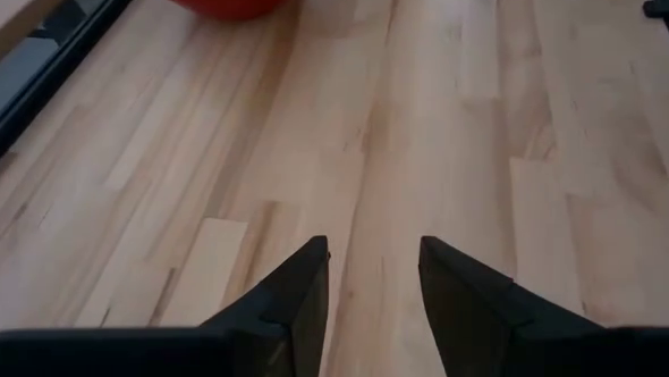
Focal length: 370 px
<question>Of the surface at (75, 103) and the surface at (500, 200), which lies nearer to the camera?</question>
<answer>surface at (500, 200)</answer>
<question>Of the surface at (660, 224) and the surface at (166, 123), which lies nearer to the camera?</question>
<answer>surface at (660, 224)</answer>
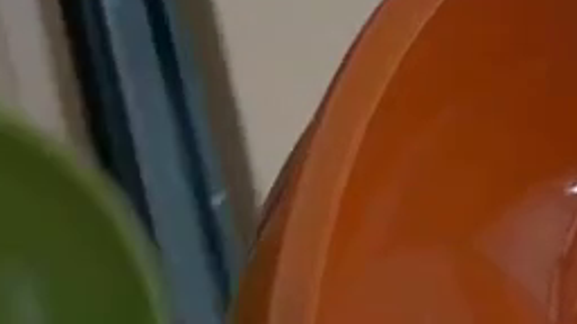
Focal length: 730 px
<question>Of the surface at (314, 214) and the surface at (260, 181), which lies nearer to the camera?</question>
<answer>surface at (314, 214)</answer>
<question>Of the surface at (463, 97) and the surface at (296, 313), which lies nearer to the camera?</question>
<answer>surface at (296, 313)</answer>
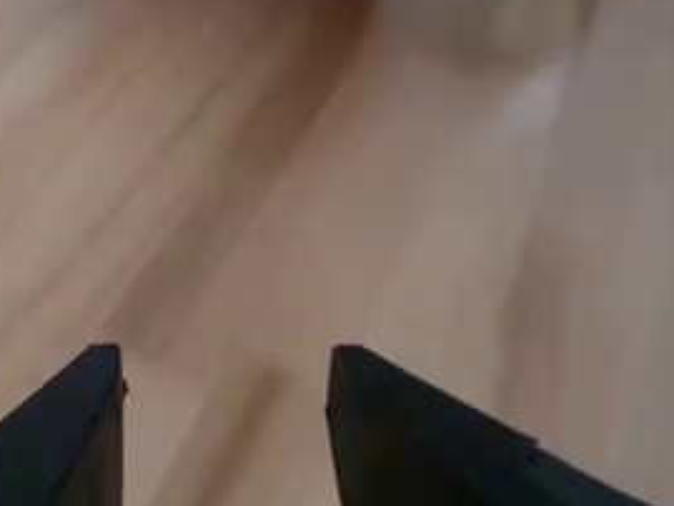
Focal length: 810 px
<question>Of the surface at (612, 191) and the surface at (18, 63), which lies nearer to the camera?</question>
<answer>surface at (18, 63)</answer>
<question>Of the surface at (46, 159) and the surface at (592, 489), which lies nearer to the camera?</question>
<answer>surface at (592, 489)</answer>
